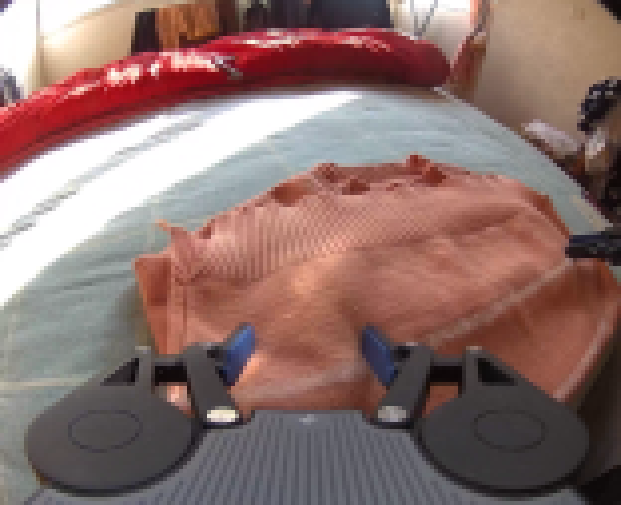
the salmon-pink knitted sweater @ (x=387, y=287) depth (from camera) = 18.1 centimetres
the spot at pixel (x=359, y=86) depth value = 68.9 centimetres
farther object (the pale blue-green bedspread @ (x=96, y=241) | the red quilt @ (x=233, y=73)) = the red quilt
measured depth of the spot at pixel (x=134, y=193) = 29.6 centimetres
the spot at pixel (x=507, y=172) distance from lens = 40.3 centimetres
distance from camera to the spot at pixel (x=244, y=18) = 136.4 centimetres
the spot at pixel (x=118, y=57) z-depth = 135.5 centimetres
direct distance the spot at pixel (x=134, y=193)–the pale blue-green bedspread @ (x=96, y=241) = 8.9 centimetres
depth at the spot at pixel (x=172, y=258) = 18.8 centimetres
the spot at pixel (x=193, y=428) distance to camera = 5.3 centimetres
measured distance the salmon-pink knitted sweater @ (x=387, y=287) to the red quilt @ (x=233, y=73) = 67.2 centimetres
